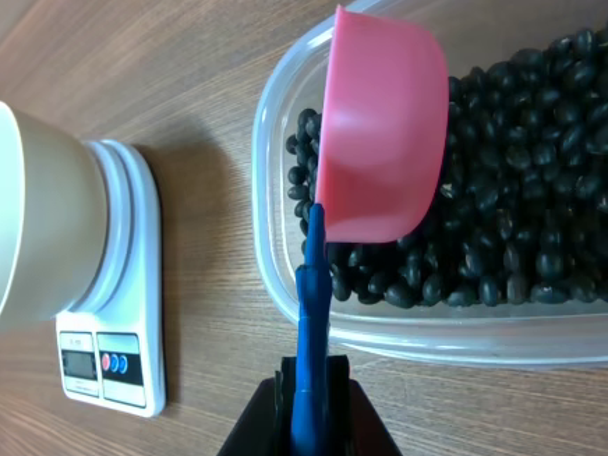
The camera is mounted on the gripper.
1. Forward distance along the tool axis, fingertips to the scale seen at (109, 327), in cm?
21.8
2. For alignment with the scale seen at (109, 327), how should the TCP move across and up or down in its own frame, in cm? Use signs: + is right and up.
-16.1, -14.0
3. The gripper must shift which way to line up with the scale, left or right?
left
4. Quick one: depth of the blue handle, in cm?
7.2
